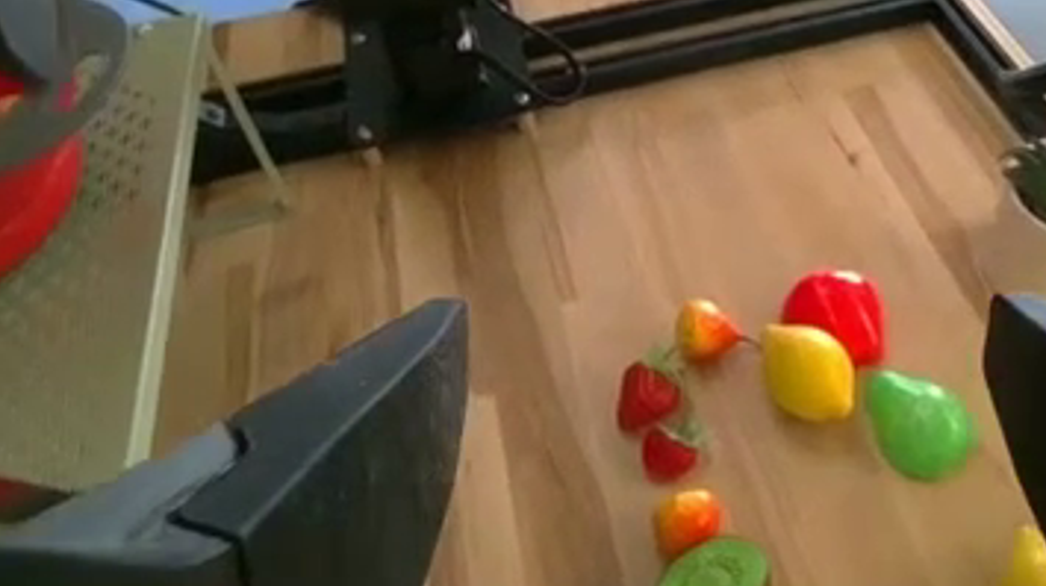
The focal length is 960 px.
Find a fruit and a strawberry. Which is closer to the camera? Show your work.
Fruit: pixel (717, 581), depth ≈ 40.5 cm
Strawberry: pixel (652, 381), depth ≈ 48.2 cm
Compare the depths: 40.5 < 48.2
Closer: fruit
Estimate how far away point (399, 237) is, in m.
0.597
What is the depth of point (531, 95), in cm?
65.5
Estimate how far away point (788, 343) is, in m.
0.482
